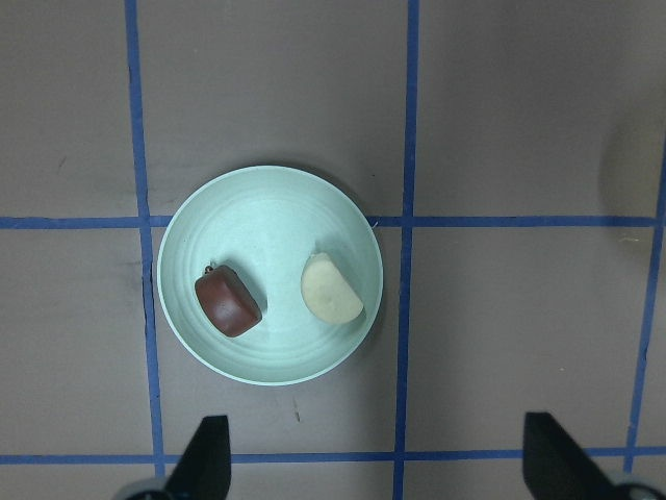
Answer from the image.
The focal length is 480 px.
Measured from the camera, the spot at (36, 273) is 44.6 cm away.
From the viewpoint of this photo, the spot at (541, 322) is 47.1 cm away.
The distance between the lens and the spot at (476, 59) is 42.6 cm.
